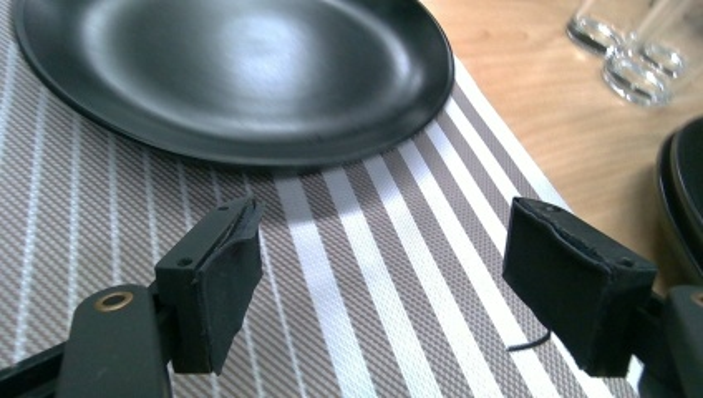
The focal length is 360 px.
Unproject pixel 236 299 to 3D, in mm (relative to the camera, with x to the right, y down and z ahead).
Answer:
(-25, 22, 80)

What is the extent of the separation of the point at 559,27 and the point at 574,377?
12.56 inches

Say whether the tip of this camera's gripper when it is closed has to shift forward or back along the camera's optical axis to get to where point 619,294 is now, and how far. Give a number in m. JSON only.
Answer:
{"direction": "back", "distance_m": 0.046}

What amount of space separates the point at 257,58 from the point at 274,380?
0.169m

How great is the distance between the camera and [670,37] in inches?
9.75

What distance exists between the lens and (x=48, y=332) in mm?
111

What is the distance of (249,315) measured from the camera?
0.127 meters

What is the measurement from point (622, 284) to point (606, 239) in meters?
0.012

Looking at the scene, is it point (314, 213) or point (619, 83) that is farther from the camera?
point (619, 83)

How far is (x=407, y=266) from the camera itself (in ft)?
0.501

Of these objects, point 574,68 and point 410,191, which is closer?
point 410,191

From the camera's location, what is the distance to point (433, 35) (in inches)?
8.59

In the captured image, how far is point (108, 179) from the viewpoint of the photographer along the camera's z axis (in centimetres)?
14.5

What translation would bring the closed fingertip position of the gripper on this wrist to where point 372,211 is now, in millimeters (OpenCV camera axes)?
(0, -2, 52)

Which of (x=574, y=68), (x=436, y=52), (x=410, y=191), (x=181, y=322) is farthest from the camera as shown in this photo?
(x=574, y=68)

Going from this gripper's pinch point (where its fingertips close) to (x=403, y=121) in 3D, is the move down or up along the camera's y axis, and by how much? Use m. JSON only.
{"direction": "up", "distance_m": 0.045}

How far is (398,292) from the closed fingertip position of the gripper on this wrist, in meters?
0.045

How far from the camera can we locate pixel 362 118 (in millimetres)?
188

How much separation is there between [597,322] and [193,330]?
0.256 feet

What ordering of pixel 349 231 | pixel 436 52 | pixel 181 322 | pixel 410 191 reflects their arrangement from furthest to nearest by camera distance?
pixel 436 52, pixel 410 191, pixel 349 231, pixel 181 322

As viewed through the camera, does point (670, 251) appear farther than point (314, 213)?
Yes

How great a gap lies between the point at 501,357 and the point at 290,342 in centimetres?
8.2

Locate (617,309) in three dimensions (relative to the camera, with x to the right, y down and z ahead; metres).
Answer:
(0.051, 0.021, 0.068)

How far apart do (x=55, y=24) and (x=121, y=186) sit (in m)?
0.084

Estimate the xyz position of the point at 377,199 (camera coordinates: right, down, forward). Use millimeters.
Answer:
(12, 0, 169)

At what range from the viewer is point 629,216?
20.3cm

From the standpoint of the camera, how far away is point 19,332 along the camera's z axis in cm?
11.0
